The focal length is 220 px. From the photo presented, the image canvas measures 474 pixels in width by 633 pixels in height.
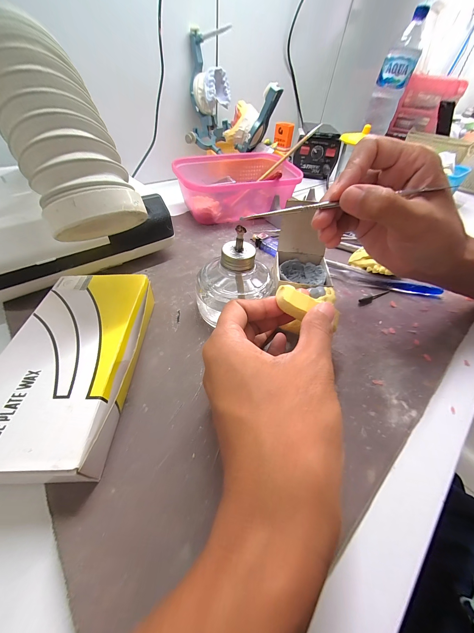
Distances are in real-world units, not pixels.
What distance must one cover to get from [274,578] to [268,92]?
0.52 m

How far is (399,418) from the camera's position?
170 millimetres

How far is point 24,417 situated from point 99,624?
0.10 meters

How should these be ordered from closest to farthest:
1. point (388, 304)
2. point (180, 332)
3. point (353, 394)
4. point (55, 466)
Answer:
point (55, 466), point (353, 394), point (180, 332), point (388, 304)

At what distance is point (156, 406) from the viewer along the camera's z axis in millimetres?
163

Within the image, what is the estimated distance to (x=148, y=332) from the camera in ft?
0.68

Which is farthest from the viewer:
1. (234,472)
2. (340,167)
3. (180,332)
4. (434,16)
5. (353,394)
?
(434,16)

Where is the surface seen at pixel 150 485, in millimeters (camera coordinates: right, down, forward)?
(-51, 100, 133)

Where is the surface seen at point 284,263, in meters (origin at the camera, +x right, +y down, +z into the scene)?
(0.054, -0.059, 0.252)

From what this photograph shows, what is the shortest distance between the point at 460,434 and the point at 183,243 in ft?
1.12

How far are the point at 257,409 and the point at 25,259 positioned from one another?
9.08 inches

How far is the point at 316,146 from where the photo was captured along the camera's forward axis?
0.51 metres

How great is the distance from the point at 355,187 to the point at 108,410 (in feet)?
0.70

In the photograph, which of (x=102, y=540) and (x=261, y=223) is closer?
(x=102, y=540)

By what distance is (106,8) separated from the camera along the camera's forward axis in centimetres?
34.2

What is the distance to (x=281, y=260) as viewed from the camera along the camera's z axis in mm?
254

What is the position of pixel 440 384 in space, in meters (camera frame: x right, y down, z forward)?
(0.174, 0.059, 0.193)

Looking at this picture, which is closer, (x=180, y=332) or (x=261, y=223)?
(x=180, y=332)

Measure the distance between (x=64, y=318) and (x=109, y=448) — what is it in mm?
102

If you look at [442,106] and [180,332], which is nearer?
[180,332]

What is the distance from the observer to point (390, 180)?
172 mm

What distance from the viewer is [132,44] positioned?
36.6 centimetres

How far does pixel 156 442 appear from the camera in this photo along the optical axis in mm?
147
